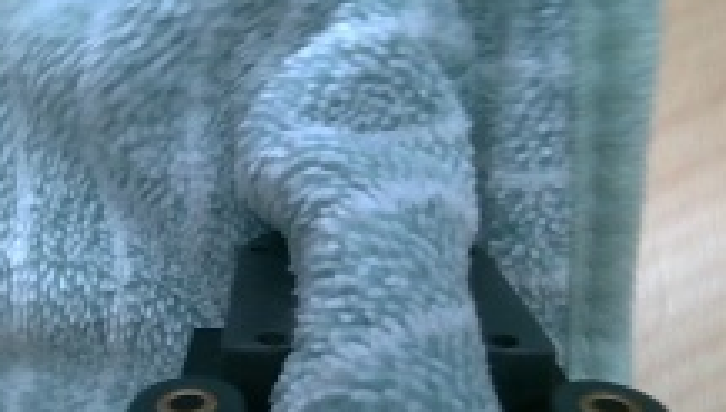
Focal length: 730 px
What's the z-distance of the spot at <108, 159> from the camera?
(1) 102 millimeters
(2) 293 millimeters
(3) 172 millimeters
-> 1
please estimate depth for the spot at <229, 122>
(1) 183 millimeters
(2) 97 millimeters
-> 2
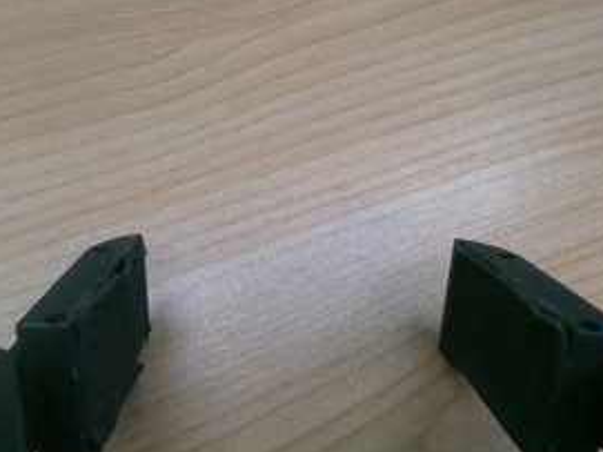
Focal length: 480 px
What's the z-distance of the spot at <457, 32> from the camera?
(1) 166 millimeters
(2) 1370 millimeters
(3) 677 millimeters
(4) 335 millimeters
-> 1
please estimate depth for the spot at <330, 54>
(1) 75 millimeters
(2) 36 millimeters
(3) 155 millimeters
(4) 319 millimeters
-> 3
